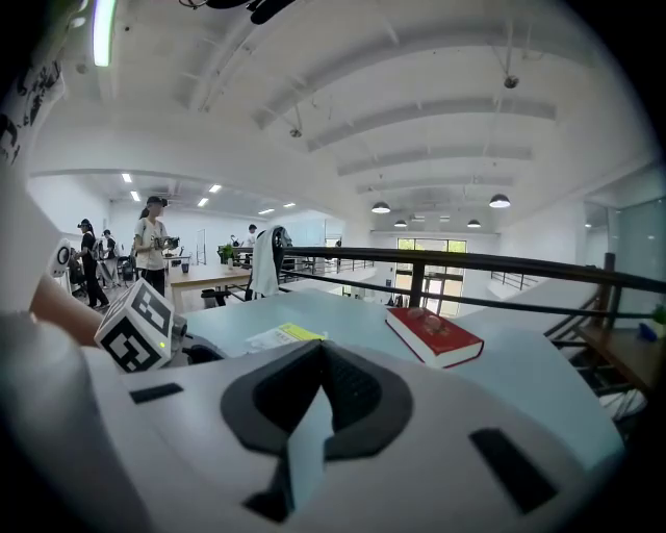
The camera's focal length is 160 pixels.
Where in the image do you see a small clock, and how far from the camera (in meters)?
Not in the image.
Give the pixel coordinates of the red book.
(432,335)
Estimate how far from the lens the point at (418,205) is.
5.42 m.
